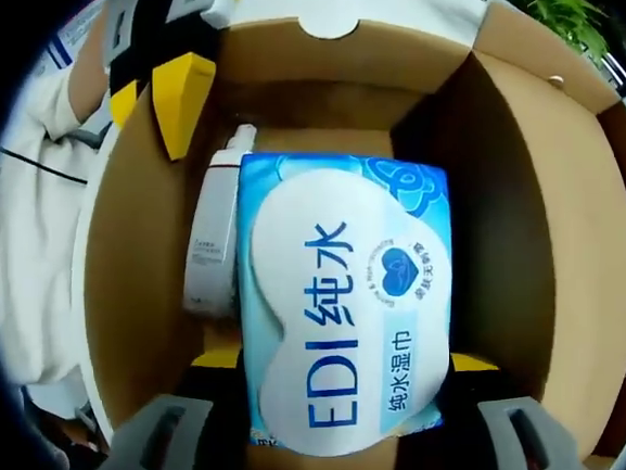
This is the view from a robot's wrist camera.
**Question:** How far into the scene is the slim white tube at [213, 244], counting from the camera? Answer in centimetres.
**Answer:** 10.3 centimetres

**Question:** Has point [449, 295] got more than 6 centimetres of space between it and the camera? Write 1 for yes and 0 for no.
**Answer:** 1

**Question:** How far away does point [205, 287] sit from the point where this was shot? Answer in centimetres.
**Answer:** 9.9 centimetres

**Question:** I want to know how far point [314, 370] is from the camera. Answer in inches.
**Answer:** 2.5 inches

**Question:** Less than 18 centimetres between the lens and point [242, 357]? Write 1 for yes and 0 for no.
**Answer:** 1

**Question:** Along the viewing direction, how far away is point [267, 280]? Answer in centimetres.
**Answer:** 7.1 centimetres

